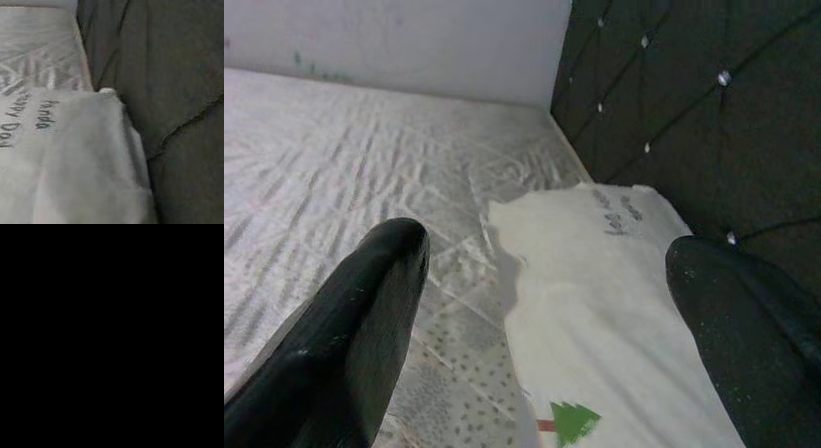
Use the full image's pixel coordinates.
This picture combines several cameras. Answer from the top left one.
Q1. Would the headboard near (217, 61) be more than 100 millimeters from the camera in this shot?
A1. Yes

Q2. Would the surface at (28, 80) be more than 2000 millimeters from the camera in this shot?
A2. No

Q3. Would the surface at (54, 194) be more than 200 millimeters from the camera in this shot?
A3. Yes

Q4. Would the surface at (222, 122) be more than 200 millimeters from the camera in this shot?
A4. Yes

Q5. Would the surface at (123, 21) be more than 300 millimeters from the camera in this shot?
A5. Yes

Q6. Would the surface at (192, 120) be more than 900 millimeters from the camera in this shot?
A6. No

